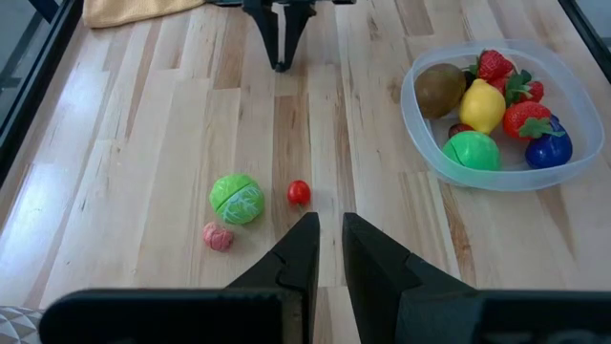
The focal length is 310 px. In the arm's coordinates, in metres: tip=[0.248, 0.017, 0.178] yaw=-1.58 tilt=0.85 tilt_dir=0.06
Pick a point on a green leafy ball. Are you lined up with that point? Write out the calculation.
Green leafy ball: pixel (236, 199)
Where the gripper would land, going straight down: (337, 297)
Error right in the image: about -0.088 m
Error up in the image: about 0.079 m
Image right, in the arm's axes = (cos(yaw), sin(yaw)) = (cos(-1.58), sin(-1.58)) = (-0.009, -1.000)
Image up, in the arm's axes = (-sin(yaw), cos(yaw)) = (1.000, -0.009)
Move = error right * image right + error up * image up = -0.088 * (-0.009, -1.000) + 0.079 * (1.000, -0.009) = (0.080, 0.087) m
New position = tip + move = (0.248, 0.017) + (0.080, 0.087) = (0.328, 0.104) m
Distance to move = sqrt(0.080^2 + 0.087^2) = 0.118 m
Lined up (within 0.02 m)? 0.118 >= 0.02, so no
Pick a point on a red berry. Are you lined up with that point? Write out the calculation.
Red berry: pixel (299, 192)
Where the gripper would land, going straight down: (337, 297)
Error right in the image: about -0.033 m
Error up in the image: about 0.094 m
Image right, in the arm's axes = (cos(yaw), sin(yaw)) = (cos(-1.58), sin(-1.58)) = (-0.009, -1.000)
Image up, in the arm's axes = (-sin(yaw), cos(yaw)) = (1.000, -0.009)
Move = error right * image right + error up * image up = -0.033 * (-0.009, -1.000) + 0.094 * (1.000, -0.009) = (0.094, 0.032) m
New position = tip + move = (0.248, 0.017) + (0.094, 0.032) = (0.342, 0.049) m
Distance to move = sqrt(0.094^2 + 0.032^2) = 0.099 m
Lined up (within 0.02 m)? 0.099 >= 0.02, so no
